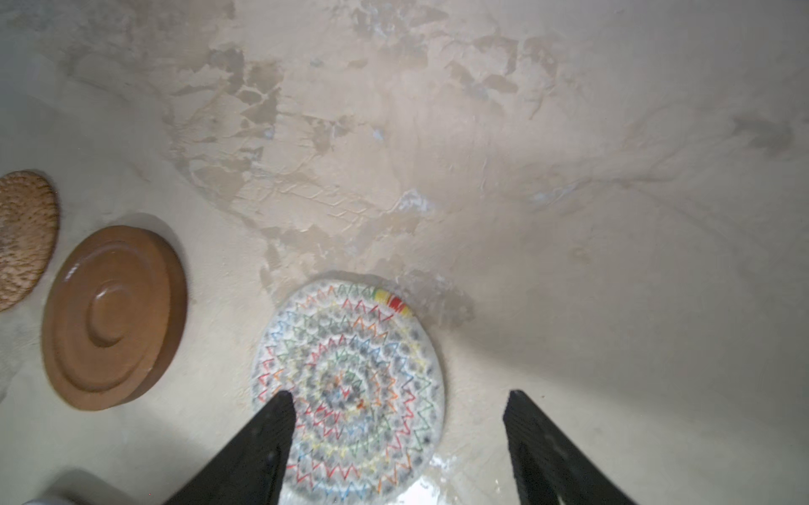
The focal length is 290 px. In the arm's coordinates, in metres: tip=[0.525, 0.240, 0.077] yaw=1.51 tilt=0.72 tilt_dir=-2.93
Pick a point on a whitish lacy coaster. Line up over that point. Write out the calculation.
Whitish lacy coaster: pixel (350, 384)
Going straight down, the gripper lands at: (418, 381)
Gap right in the picture ≈ -0.035 m
Gap up in the picture ≈ -0.002 m
Picture right, in the arm's axes = (cos(yaw), sin(yaw)) = (cos(1.51), sin(1.51)) = (0.061, 0.998)
Picture up, in the arm's axes = (-sin(yaw), cos(yaw)) = (-0.998, 0.061)
Move = gap right · picture right + gap up · picture up = -0.035 · (0.061, 0.998) + (-0.002) · (-0.998, 0.061) = (0.000, -0.035) m
Target = tip + move = (0.525, 0.240) + (0.000, -0.035) = (0.525, 0.205) m
Distance to move = √(0.000² + (-0.035)²) = 0.035 m
Lined up before the move (within 0.02 m)? 0.035 ≥ 0.02, so no
